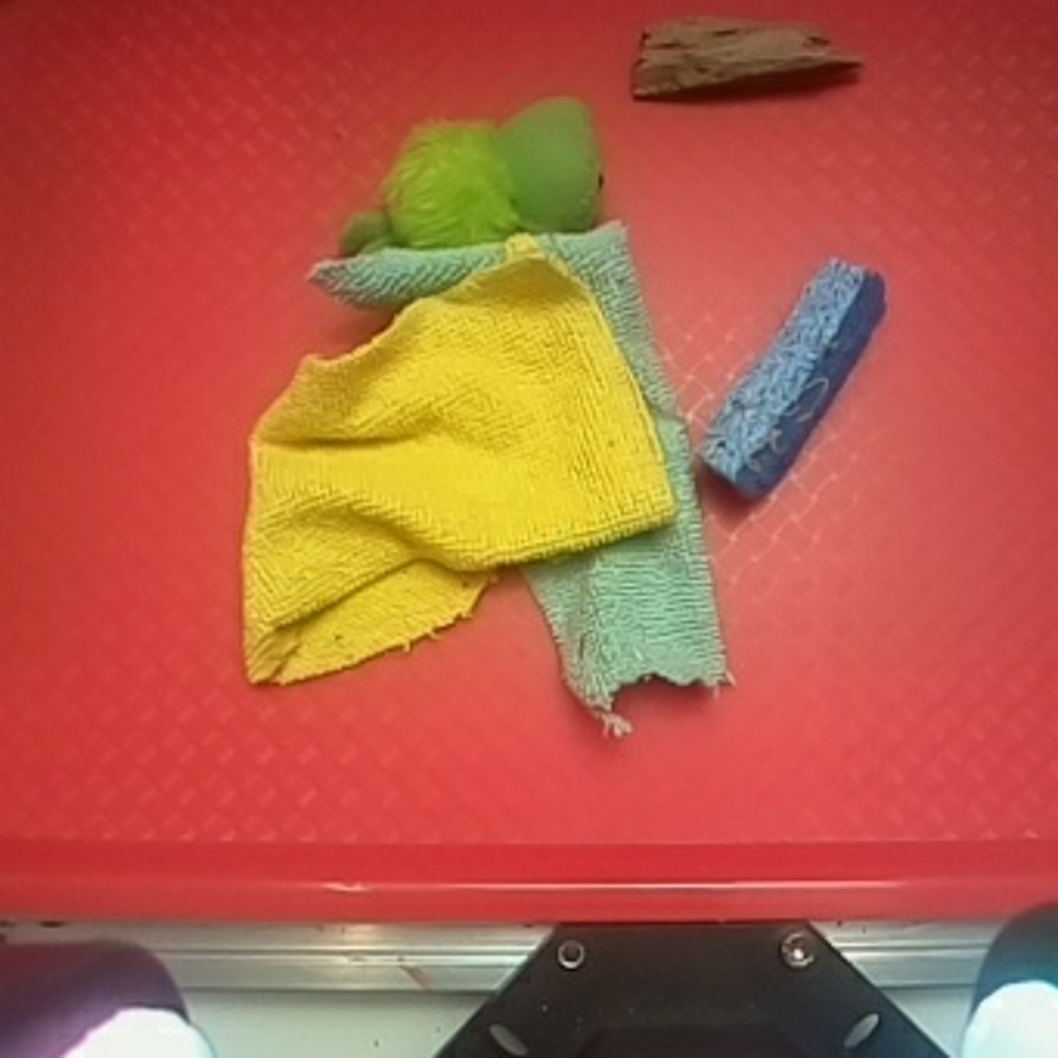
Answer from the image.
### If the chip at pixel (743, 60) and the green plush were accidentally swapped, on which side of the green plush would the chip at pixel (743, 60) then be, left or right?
Left

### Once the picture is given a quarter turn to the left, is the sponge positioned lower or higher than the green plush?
Higher

